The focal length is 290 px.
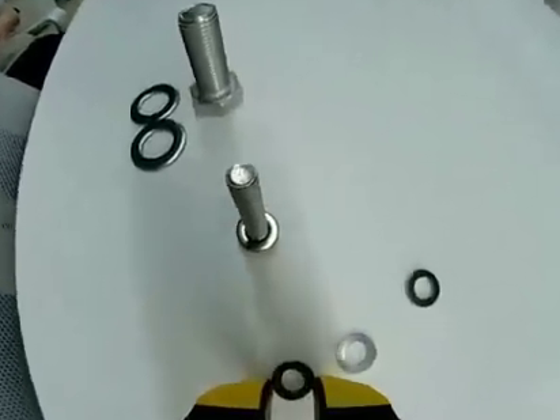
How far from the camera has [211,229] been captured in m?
0.138

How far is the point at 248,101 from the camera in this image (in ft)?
0.552

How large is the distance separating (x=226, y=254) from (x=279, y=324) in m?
0.041

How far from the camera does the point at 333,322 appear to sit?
0.121 metres

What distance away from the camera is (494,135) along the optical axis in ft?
0.539

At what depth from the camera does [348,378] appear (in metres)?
0.112

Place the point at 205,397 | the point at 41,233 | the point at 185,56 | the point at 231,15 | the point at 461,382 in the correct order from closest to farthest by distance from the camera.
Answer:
the point at 205,397, the point at 461,382, the point at 41,233, the point at 185,56, the point at 231,15

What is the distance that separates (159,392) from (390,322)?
11.7cm

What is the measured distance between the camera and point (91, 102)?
0.179 metres

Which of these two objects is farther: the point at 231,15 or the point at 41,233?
the point at 231,15

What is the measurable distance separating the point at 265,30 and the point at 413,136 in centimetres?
14.1

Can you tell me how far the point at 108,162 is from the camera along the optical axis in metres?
0.156

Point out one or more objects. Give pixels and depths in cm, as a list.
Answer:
- small stud (250,207): 9.1 cm
- black washer (291,379): 11.2 cm

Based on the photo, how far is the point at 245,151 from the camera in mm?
154

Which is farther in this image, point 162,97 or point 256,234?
point 162,97

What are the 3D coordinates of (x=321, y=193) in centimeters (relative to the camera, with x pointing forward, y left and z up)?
(14.5, -2.1, 0.8)

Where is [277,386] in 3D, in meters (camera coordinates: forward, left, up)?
(0.111, 0.001, -0.078)

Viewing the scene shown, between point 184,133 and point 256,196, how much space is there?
96mm
